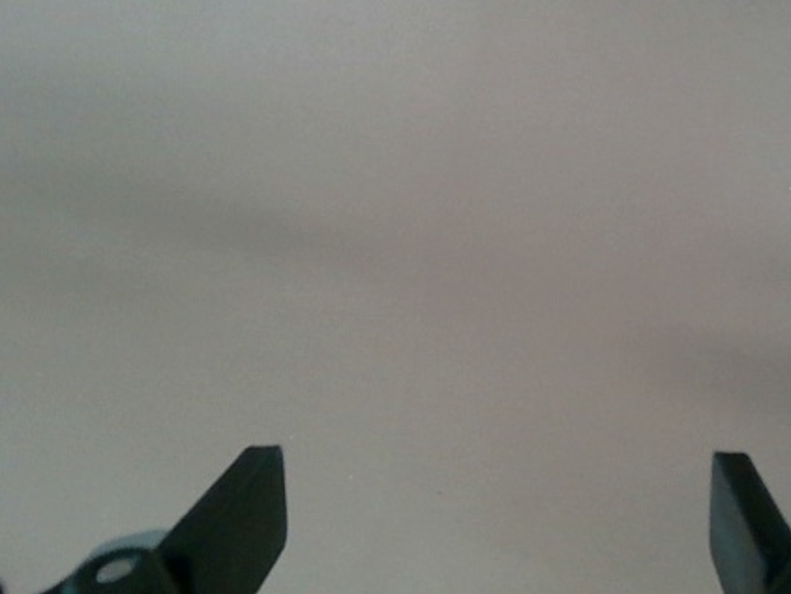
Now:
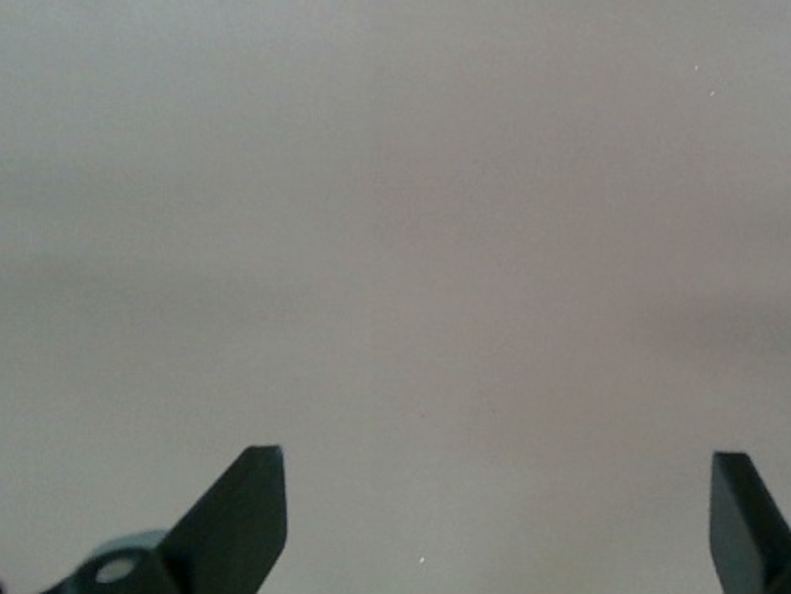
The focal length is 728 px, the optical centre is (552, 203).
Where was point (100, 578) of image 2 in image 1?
on the gripper
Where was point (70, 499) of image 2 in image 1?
[68, 509]
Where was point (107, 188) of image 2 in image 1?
[162, 206]
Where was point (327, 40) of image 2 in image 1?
[410, 96]
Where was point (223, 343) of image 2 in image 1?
[250, 383]
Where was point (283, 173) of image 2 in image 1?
[342, 222]
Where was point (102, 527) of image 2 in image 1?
[94, 543]
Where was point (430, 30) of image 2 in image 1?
[518, 104]
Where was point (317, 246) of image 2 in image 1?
[363, 302]
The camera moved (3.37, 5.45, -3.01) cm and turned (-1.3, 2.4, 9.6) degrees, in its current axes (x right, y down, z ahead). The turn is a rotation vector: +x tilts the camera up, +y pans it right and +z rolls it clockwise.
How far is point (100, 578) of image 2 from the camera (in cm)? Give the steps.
Same point in image 1: it moves with the camera, so can't triangulate
Estimated depth ≈ 10.3 cm
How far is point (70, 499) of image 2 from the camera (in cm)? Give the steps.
Same point in image 1: (68, 509)
Lens distortion: small
Corrected for the turn = (68, 509) rotated by (1.3, -2.4, -9.6) degrees = (87, 578)
Disparity in y = 578 − 499 = 79 px
Pixels from centre = 578 − 203 = 375 px
Depth = (focal length × move down − pixels from centre × move ahead) ÷ disparity = (728 × 5.45 − 375 × (-3.01)) ÷ 79 = (3967.6 − (-1128.75)) ÷ 79 = 5096.35 ÷ 79 = 64.5 cm
